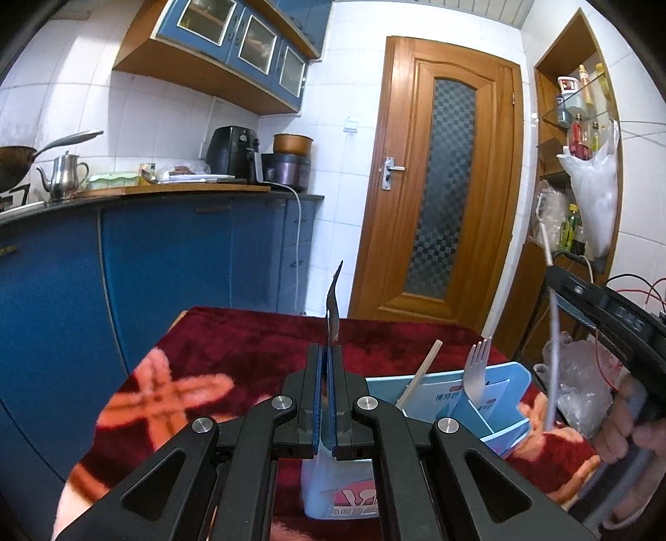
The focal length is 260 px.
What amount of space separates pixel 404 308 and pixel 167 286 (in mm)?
1224

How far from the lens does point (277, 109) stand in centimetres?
127.3

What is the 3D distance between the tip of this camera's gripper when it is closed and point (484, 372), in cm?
13.9

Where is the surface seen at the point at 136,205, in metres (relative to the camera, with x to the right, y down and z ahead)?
(-0.428, -0.178, 0.439)

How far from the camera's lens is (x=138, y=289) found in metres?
0.50

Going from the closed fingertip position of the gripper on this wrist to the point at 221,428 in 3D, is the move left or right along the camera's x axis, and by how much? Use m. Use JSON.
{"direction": "left", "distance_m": 0.031}

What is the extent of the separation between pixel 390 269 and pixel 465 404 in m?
1.26

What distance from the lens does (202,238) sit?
2.253 ft

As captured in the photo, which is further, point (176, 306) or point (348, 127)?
point (348, 127)

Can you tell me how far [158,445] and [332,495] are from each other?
0.16 metres

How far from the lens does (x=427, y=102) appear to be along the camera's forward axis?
105.6cm

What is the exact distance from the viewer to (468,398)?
16.9 centimetres

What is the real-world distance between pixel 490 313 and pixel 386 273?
69.8cm

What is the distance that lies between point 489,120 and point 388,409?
159.8 cm

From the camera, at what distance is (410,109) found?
1090mm

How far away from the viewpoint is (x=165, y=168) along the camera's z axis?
0.85m

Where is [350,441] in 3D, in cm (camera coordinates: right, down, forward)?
(0.6, 4.4, 6.2)

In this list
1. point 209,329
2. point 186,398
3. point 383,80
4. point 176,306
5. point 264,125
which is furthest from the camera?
point 264,125

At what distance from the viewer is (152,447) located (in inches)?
6.07

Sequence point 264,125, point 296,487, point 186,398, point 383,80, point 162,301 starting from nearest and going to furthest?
point 296,487 < point 186,398 < point 162,301 < point 383,80 < point 264,125

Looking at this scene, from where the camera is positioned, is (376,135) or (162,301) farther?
(376,135)

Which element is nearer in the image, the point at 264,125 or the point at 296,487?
the point at 296,487

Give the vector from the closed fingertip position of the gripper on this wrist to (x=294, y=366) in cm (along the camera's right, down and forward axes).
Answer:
(-4.1, 6.8, 18.1)

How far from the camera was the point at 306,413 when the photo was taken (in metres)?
0.07

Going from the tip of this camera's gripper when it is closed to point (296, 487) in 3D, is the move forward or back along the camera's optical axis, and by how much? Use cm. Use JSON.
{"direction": "forward", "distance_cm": 2.9}

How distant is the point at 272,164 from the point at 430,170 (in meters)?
0.84

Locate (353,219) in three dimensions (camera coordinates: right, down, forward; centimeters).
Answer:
(15.2, -37.7, 146.0)
